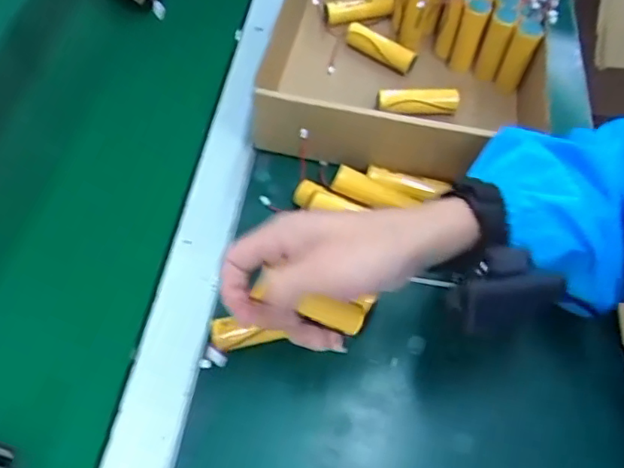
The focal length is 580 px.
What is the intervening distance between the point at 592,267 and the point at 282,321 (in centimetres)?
19.3

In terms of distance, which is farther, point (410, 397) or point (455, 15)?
point (455, 15)

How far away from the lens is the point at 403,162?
18.07 inches

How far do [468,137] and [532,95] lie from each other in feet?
0.534

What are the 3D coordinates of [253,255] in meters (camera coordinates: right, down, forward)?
(-0.033, 0.012, 0.327)

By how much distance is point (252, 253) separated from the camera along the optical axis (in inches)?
12.82

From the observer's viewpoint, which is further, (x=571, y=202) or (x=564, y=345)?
(x=564, y=345)

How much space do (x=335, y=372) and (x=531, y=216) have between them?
0.163m

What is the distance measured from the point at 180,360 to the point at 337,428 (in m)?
0.116

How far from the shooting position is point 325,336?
34.0cm

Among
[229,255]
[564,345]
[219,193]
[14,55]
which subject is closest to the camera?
[229,255]

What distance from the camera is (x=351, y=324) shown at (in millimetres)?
354

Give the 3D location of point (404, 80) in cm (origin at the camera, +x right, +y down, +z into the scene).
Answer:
(8.7, -14.5, 53.5)

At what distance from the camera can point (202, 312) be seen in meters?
0.417

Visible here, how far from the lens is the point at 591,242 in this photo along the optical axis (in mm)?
353

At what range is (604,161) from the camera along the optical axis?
359 mm

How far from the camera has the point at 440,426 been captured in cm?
38.7

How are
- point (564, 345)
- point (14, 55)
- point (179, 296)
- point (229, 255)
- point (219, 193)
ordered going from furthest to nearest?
1. point (14, 55)
2. point (219, 193)
3. point (179, 296)
4. point (564, 345)
5. point (229, 255)

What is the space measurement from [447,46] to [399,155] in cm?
15.0

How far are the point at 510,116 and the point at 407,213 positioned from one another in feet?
0.870

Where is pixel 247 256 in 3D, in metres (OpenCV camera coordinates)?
(-0.036, 0.012, 0.328)

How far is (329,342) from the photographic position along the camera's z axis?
0.341 m

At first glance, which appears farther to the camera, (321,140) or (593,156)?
(321,140)
